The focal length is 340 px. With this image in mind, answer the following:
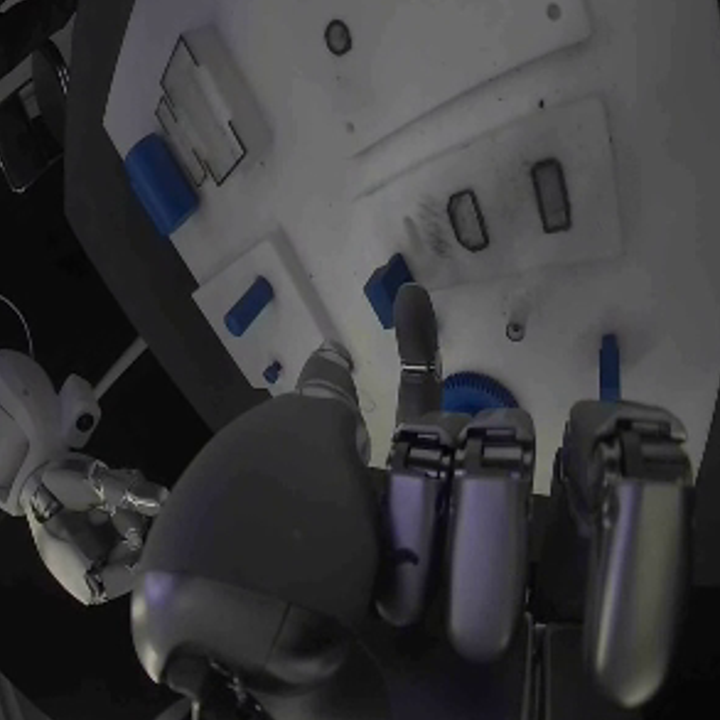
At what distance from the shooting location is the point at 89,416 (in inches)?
11.35

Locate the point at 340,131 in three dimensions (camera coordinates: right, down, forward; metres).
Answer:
(-0.009, -0.083, 0.140)

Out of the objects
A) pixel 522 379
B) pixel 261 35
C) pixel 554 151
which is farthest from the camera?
pixel 522 379

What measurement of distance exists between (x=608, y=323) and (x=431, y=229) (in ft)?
0.291

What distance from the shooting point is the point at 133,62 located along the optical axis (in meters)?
0.175

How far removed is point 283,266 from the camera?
0.202 metres

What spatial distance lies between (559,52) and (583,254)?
6.2 cm

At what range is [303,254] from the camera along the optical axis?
0.670 ft

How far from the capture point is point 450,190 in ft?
0.426

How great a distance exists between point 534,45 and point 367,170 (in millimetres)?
88

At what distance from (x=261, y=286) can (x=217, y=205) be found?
0.206ft

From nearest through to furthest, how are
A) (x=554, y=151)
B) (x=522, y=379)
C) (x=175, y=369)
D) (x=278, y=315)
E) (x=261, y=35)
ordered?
(x=554, y=151)
(x=261, y=35)
(x=522, y=379)
(x=278, y=315)
(x=175, y=369)

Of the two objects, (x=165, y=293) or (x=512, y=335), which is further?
(x=165, y=293)

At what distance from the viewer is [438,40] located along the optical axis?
0.322ft

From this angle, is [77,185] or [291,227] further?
[77,185]

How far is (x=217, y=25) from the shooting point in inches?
5.44

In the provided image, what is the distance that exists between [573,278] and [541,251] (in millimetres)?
21

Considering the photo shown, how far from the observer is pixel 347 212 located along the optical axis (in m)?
0.172

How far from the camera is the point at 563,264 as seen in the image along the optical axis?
4.73 inches

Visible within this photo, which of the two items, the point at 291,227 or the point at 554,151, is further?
the point at 291,227

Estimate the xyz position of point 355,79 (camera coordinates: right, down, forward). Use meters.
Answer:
(-0.002, -0.093, 0.122)

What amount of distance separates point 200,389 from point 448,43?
484 mm

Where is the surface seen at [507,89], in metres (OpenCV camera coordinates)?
(0.055, -0.081, 0.103)
